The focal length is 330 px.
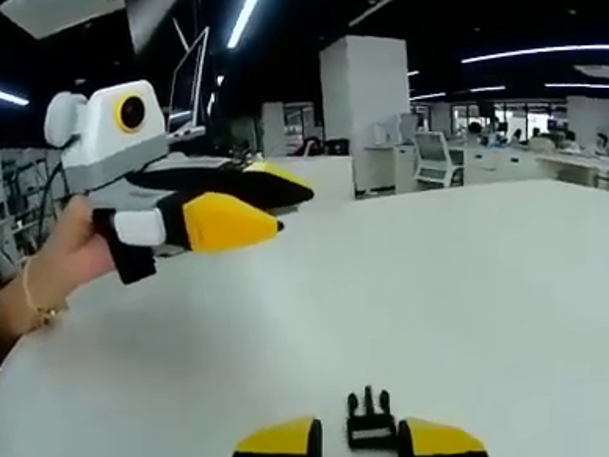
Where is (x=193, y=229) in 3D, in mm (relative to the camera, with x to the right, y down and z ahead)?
(-62, -1, 177)

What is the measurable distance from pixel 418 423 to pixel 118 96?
0.823 feet

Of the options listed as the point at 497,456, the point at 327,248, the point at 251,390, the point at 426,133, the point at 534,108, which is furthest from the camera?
the point at 534,108

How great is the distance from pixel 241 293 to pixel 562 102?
5.913 meters

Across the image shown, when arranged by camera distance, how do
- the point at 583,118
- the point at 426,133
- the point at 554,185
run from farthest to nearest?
1. the point at 583,118
2. the point at 426,133
3. the point at 554,185

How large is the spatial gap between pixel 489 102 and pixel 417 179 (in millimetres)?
2842

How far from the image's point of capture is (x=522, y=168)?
228.3 cm

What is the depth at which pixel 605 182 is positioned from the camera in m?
2.268

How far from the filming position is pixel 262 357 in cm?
18.4

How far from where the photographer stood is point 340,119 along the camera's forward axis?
5.072 meters

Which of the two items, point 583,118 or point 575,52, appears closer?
point 575,52

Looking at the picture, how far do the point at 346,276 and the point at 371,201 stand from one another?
342 millimetres

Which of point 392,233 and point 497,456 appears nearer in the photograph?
point 497,456

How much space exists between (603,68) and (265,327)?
19.382ft

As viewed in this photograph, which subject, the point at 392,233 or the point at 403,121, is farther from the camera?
the point at 403,121

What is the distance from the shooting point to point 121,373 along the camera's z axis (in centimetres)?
18.2

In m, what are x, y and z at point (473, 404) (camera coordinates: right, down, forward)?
(0.074, 0.078, 0.117)

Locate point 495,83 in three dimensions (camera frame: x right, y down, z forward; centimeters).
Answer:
(312.3, -267.9, 462.0)

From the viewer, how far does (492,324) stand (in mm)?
173

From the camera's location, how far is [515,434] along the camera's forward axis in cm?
9.4

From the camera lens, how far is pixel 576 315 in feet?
0.519

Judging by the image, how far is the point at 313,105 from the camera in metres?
5.628

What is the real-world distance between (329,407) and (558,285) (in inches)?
8.12
